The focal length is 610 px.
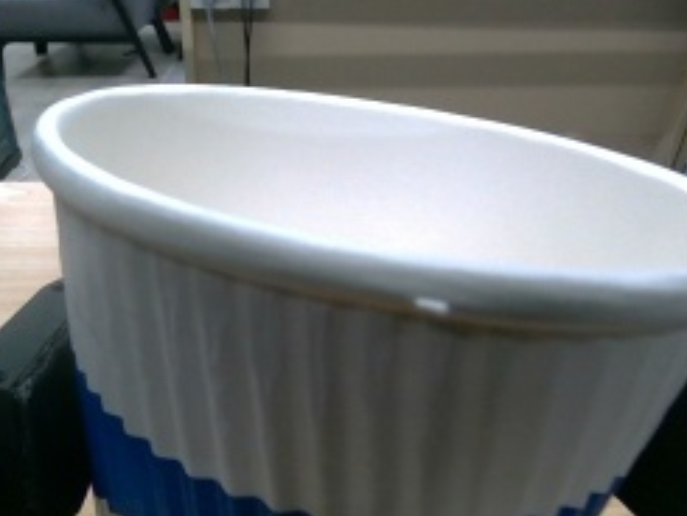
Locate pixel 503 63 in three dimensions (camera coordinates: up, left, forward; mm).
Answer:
(439, -355, 1418)

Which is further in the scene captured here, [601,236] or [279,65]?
[279,65]

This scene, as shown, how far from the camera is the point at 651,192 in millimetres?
88

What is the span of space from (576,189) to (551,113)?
4.916 ft

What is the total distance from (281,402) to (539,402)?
21 millimetres

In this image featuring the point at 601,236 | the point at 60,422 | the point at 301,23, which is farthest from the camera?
the point at 301,23

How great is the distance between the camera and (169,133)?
0.313 feet

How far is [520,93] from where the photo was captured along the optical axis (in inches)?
57.41

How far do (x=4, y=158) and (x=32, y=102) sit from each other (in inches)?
35.74

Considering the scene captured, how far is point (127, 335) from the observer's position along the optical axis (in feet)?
0.176

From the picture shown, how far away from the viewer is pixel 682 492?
0.074m

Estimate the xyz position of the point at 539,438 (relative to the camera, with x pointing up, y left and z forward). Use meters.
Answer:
(-0.015, -0.016, 0.053)

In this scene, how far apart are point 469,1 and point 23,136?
68.83 inches

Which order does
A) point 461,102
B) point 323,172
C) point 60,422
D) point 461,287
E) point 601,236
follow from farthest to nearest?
point 461,102, point 323,172, point 601,236, point 60,422, point 461,287

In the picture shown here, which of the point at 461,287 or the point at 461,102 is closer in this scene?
the point at 461,287

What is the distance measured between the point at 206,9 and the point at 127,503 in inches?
54.34

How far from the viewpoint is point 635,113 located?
1.517 meters

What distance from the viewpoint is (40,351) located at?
70mm

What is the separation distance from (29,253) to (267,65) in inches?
45.49

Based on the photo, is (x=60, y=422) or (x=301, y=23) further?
(x=301, y=23)

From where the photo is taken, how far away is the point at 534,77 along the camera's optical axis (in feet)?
4.728

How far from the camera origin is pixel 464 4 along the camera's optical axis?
1.344 metres

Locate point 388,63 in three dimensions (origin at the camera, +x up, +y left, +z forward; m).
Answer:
(0.438, -0.097, 1.392)
